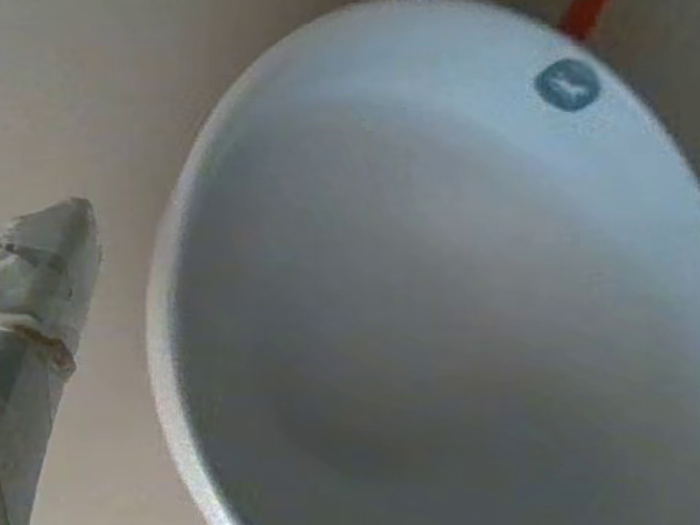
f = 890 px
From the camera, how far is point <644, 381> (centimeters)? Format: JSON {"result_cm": 17.8}
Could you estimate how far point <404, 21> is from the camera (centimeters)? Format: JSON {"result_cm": 15.9}
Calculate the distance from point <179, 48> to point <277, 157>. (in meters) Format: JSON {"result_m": 0.049}
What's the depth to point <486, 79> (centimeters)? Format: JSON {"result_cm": 17.6}
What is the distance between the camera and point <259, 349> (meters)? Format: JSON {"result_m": 0.167}
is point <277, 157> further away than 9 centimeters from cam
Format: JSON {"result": true}
